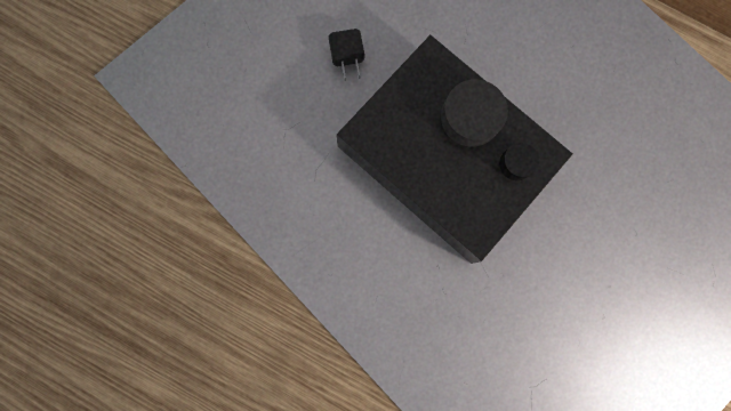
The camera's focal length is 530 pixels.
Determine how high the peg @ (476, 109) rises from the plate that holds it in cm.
2.0 centimeters
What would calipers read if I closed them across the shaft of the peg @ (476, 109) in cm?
5.0 centimeters
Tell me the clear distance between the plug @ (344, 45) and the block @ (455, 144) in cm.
2.6 centimeters
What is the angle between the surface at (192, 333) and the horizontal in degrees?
0°
